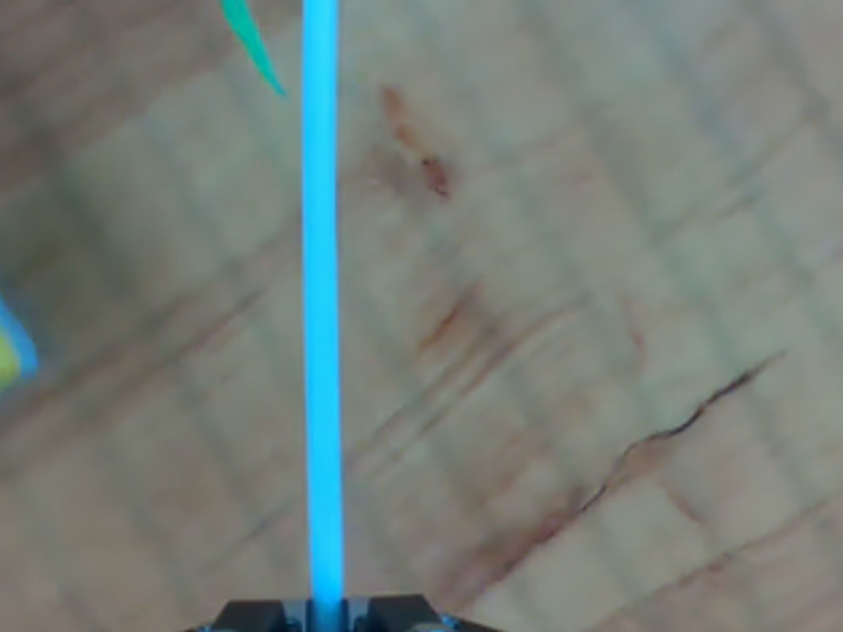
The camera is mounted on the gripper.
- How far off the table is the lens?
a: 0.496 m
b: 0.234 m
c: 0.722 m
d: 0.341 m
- a: 0.496 m
